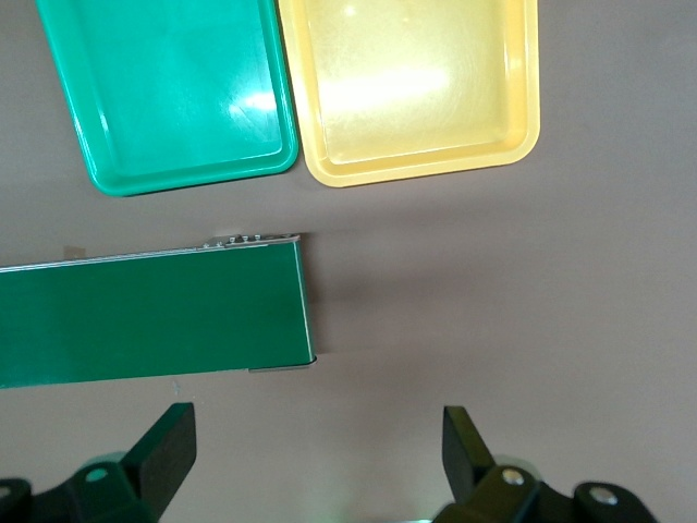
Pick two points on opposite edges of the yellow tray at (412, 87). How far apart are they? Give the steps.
Real span ≈ 27.0 cm
Edge pixels: (294, 93), (538, 93)
Span in pixels = 538 − 294 = 244 px
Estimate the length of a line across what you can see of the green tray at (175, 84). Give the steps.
Real span ≈ 25.0 cm
Edge pixels: (67, 100), (284, 67)
Span in pixels = √((284 − 67)² + (100 − 67)²) = 219 px
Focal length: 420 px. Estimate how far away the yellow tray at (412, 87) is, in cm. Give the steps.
Depth = focal length × real span / span in pixels = 420 × 27.0 / 244 = 46.5 cm
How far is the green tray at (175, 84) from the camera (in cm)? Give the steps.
Depth = focal length × real span / span in pixels = 420 × 25.0 / 219 = 47.9 cm
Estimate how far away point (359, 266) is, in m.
0.545
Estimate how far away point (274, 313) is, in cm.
49.0
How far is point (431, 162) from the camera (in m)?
0.485
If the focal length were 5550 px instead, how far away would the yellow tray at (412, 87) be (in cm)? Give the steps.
Depth = focal length × real span / span in pixels = 5550 × 27.0 / 244 = 614.1 cm
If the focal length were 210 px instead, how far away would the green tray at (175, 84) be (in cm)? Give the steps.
Depth = focal length × real span / span in pixels = 210 × 25.0 / 219 = 24.0 cm
